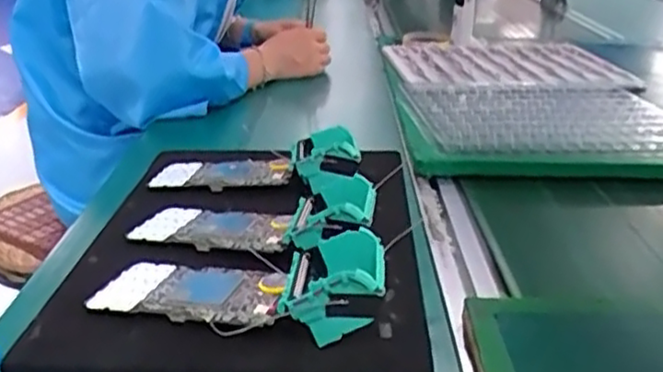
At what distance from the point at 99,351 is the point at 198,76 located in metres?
0.513

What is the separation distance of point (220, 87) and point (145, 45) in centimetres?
10.8

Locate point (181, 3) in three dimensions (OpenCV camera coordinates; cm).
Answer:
(-19.5, -23.8, 87.8)

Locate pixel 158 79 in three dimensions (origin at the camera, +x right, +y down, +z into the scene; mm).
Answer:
(-220, -136, 860)

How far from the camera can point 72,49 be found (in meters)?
0.898

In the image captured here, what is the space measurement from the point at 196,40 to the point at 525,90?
17.89 inches

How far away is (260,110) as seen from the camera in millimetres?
982

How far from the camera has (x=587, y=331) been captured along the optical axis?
1.335 ft

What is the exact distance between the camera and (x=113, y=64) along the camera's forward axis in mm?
883

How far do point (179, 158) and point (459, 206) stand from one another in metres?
0.292

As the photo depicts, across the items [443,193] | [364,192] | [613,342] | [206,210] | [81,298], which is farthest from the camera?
[443,193]

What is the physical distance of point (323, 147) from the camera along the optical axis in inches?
23.71

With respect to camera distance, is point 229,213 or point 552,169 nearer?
point 229,213

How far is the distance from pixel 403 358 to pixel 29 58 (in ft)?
2.464

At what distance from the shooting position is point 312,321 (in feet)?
1.333

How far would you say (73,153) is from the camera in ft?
3.166

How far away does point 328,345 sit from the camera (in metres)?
0.409

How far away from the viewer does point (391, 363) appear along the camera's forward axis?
1.338ft

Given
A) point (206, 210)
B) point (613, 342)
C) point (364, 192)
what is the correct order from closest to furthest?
point (613, 342)
point (364, 192)
point (206, 210)

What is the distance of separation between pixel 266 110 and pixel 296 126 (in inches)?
2.58

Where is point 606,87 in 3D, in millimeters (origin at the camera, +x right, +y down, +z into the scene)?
(466, -168, 1143)

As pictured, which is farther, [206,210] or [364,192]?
[206,210]

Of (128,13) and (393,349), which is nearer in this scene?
(393,349)
